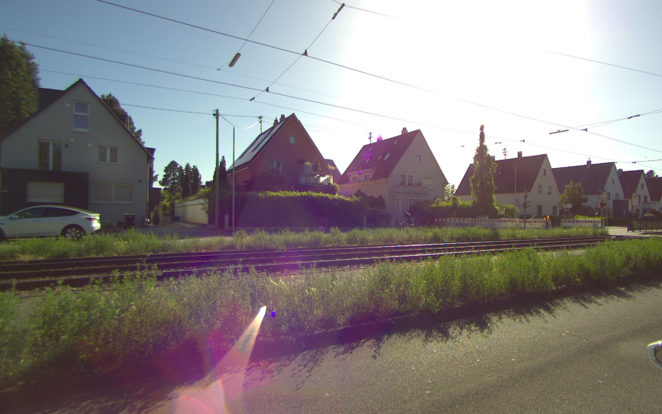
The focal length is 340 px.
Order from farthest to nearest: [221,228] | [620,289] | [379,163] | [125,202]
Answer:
[379,163], [125,202], [221,228], [620,289]

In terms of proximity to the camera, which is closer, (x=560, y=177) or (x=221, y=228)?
(x=221, y=228)

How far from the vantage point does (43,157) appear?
1046 inches

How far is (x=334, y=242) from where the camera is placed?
14571 millimetres

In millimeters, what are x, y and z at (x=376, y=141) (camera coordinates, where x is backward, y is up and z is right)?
(-47017, 8669, 6223)

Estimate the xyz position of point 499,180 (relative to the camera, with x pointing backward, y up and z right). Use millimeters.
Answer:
(-56903, 4175, 28101)

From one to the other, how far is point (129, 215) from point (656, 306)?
26148mm

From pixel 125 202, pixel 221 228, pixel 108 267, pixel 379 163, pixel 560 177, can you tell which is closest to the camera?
pixel 108 267

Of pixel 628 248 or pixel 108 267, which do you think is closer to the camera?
pixel 628 248

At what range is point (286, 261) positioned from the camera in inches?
423

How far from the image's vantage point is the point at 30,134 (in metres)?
23.0

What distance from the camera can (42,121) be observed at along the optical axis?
23.3 m

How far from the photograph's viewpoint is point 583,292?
651 cm

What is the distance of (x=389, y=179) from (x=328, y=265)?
30.2 meters

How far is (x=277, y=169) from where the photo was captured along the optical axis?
105 ft

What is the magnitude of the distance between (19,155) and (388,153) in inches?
1310

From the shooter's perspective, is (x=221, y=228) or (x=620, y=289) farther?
(x=221, y=228)

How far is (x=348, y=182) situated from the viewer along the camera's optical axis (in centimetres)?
4456

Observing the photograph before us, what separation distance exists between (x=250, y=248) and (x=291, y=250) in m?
1.56

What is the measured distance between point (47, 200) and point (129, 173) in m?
5.14

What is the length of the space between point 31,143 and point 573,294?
30.2 m

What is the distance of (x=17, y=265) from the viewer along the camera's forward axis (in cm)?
929

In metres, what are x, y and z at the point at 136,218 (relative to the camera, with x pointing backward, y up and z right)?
(-26.00, -0.81, -14.76)
